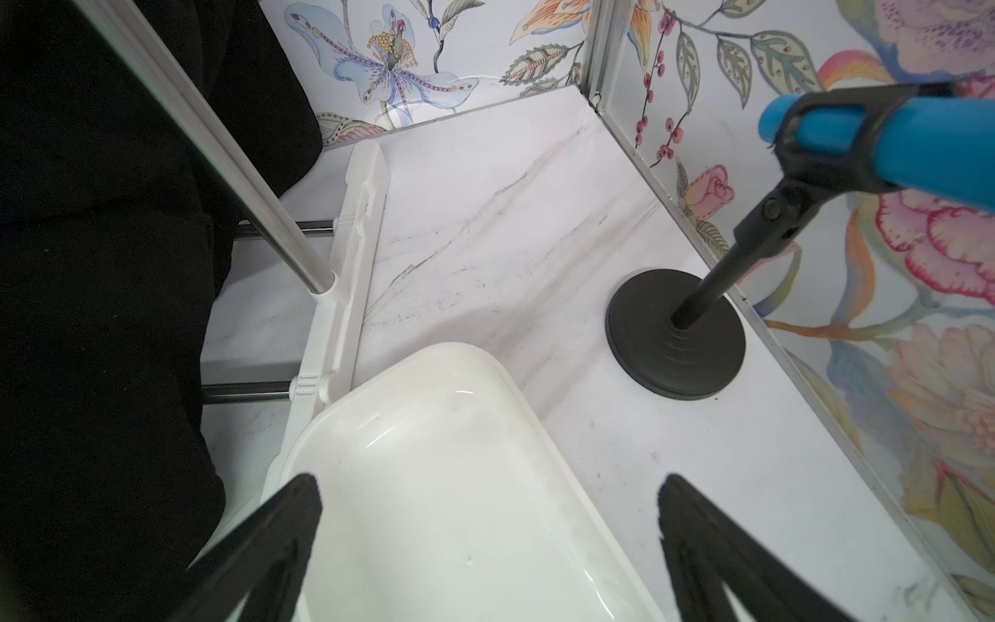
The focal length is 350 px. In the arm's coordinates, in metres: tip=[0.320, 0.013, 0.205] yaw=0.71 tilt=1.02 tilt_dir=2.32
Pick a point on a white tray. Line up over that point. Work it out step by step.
White tray: at (461, 529)
Going straight down, the gripper lands at: (504, 517)
Gap right in the picture ≈ -0.032 m
Gap up in the picture ≈ -0.008 m
Picture right, in the arm's axes = (cos(yaw), sin(yaw)) = (cos(0.71), sin(0.71)) = (0.758, 0.652)
Picture up, in the arm's axes = (-sin(yaw), cos(yaw)) = (-0.652, 0.758)
Move = gap right × picture right + gap up × picture up = -0.032 × (0.758, 0.652) + (-0.008) × (-0.652, 0.758) = (-0.019, -0.027) m
New position = tip + move = (0.320, 0.013) + (-0.019, -0.027) = (0.301, -0.014) m
Distance to move = √((-0.019)² + (-0.027)²) = 0.033 m
Lined up before moving (within 0.02 m)? 0.033 ≥ 0.02, so no
